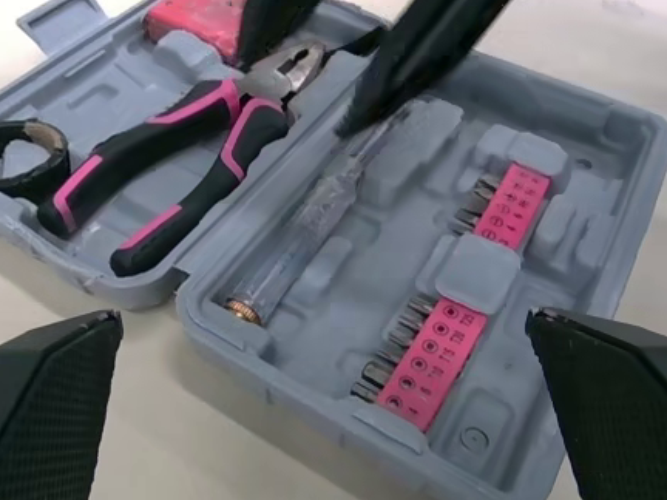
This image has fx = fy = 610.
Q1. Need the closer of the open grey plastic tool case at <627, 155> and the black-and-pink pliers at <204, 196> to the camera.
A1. The black-and-pink pliers.

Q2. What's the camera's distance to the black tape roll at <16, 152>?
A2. 9.5 inches.

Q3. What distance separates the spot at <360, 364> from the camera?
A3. 7.6 inches.

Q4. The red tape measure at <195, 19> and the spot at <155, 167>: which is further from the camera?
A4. The red tape measure at <195, 19>.

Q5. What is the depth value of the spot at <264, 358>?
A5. 7.4 inches.

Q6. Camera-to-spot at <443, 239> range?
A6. 8.9 inches.

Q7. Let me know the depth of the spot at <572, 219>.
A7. 9.4 inches.

